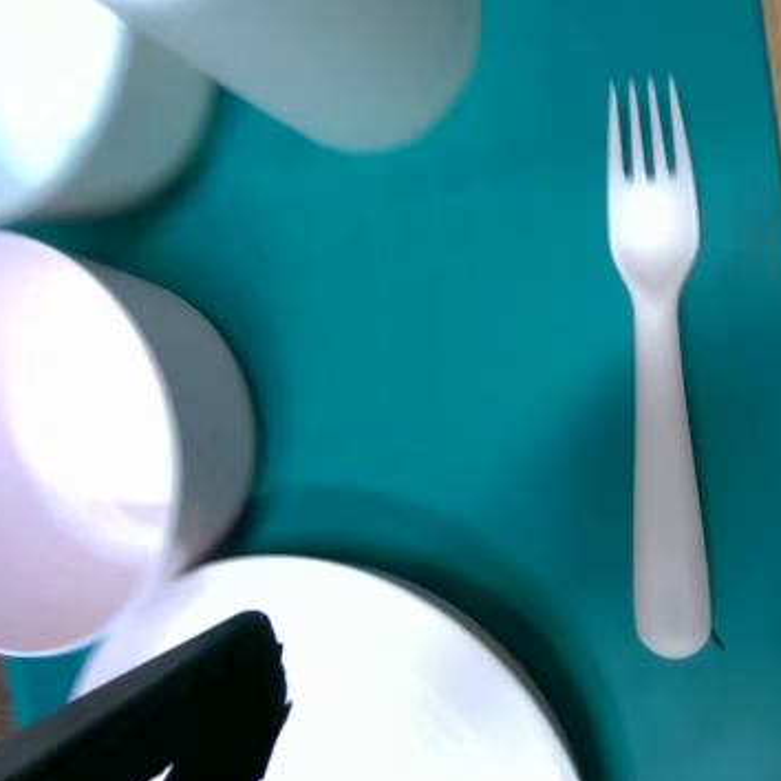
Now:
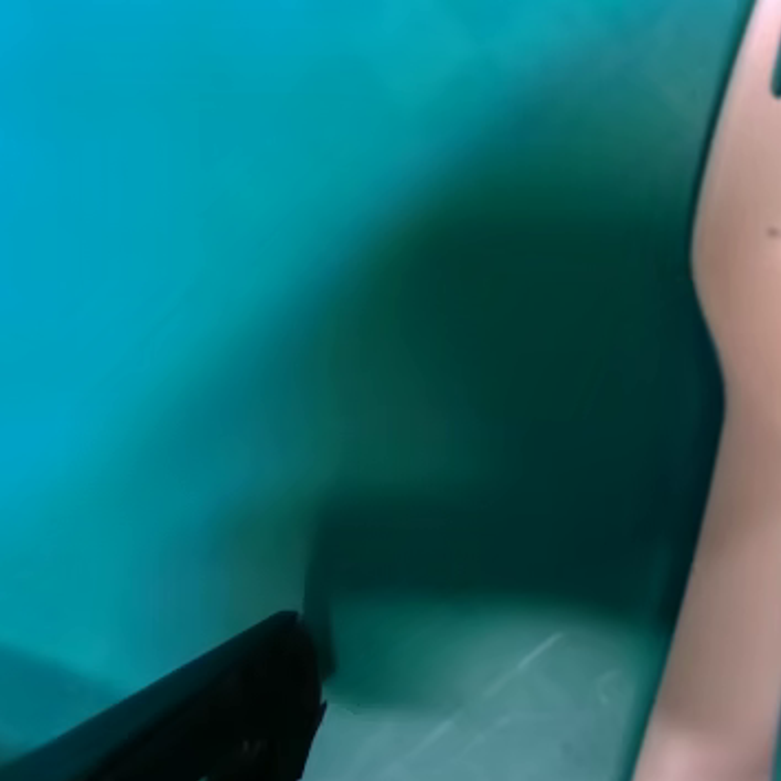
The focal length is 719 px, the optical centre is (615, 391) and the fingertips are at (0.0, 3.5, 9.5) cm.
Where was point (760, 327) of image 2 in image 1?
[640, 276]
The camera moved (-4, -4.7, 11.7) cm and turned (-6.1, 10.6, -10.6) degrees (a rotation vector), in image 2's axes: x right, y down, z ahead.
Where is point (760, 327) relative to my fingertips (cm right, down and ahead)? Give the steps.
Same point in image 1: (640, 276)
Lens distortion: small
Corrected for the turn = (640, 276) rotated by (6.1, -10.6, 10.6) degrees = (535, 189)
Disparity in x = 535 - 760 = -225 px
Pixels from centre = 535 - 615 = -80 px
Depth = (focal length * move right - pixels from centre * move ahead) / disparity = (719 * (-4) - (-80) * 11.7) / (-225) = (-2876 - (-936)) / (-225) = -1940 / (-225) = 8.6 cm
Right of the camera = (x - centre x) * depth / focal length = (760 - 615) * 8.6 / 719 = 1.7 cm
Down from the camera = (y - centre y) * depth / focal length = (327 - 391) * 8.6 / 719 = -0.8 cm
Offset = (right, down, depth) - fingertips = (1.7, -0.8, 8.6) - (0.0, 3.5, 9.5) = (1.7, -4.3, -0.9) cm
Between the fingers? no
